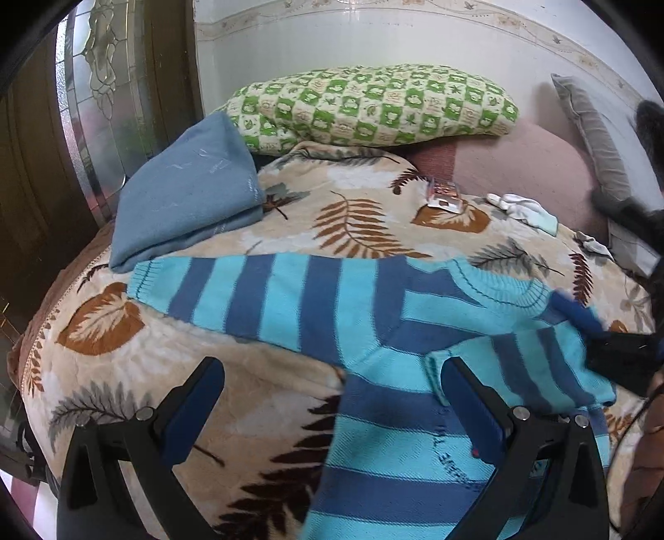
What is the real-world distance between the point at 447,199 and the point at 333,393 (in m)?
0.380

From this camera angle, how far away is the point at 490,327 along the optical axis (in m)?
0.222

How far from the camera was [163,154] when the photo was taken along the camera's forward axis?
375 mm

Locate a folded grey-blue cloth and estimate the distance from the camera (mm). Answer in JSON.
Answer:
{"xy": [187, 200], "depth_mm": 305}

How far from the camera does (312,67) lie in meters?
0.635

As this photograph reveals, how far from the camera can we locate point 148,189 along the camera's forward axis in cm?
32.0

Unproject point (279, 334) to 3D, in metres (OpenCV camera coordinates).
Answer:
(-0.045, 0.042, 0.216)

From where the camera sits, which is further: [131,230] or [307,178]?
[307,178]

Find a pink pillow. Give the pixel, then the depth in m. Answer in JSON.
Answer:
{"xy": [519, 166], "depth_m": 0.391}

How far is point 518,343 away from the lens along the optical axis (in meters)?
0.201

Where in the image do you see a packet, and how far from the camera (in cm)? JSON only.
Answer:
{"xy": [444, 195], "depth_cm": 40.7}

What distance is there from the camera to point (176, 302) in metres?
0.240

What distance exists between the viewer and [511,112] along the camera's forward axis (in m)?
0.304

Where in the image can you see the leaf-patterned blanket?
(184, 371)

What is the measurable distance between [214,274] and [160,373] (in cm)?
13.1

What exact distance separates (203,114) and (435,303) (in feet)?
3.681

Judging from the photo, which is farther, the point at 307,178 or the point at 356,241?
the point at 307,178

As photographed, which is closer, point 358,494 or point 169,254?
point 358,494

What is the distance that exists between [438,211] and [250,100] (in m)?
0.415

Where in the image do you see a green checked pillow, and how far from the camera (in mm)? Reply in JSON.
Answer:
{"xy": [374, 104], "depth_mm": 365}

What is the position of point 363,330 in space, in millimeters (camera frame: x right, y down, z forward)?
(28, 38, 218)

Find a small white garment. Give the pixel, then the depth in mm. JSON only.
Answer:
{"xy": [523, 208], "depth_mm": 403}

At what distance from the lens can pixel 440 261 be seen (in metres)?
0.305
